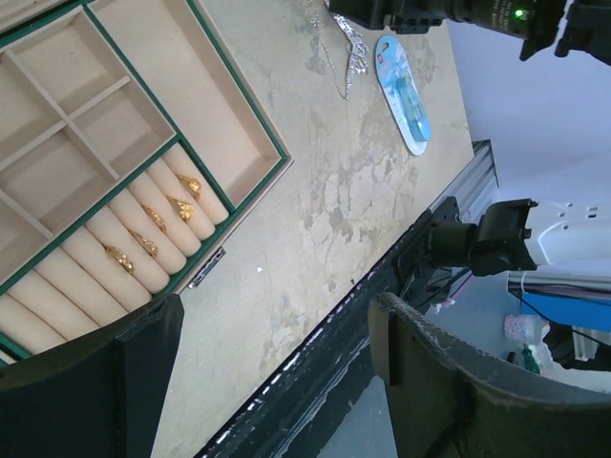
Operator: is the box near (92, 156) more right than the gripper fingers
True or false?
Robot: false
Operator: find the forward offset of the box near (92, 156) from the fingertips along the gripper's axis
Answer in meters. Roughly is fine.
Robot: 0.10m
